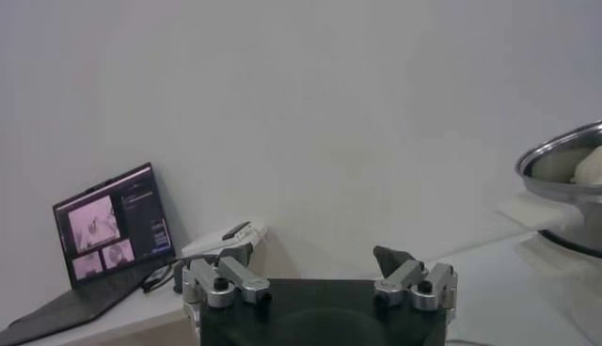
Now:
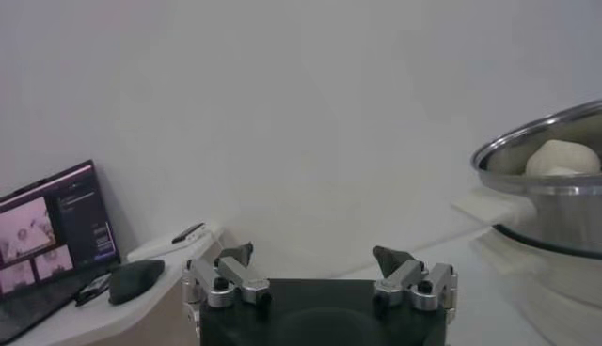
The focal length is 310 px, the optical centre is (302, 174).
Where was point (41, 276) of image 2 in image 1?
[108, 266]
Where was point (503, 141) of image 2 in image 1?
[550, 147]
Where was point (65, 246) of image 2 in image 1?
[127, 240]
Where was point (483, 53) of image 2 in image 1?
[529, 56]
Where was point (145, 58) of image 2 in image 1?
[198, 70]
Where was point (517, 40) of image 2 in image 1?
[567, 42]
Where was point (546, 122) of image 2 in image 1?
[597, 127]
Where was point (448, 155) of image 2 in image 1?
[490, 159]
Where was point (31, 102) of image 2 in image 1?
[100, 111]
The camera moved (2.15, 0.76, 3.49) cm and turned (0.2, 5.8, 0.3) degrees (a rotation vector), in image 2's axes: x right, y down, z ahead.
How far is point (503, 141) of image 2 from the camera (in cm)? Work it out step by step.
In image 1: (550, 147)
Lens distortion: small
With the camera's turn undone = (550, 147) rotated by (-0.2, -5.8, -0.3) degrees = (502, 149)
Disparity in y = 149 - 141 = 8 px, too small to triangulate
Depth ≈ 42.3 cm
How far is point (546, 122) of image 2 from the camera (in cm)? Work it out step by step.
In image 1: (597, 127)
Lens distortion: small
With the camera's turn undone = (597, 127) rotated by (-0.2, -5.8, -0.3) degrees = (542, 131)
Disparity in y = 131 - 122 = 9 px, too small to triangulate
Depth ≈ 42.0 cm
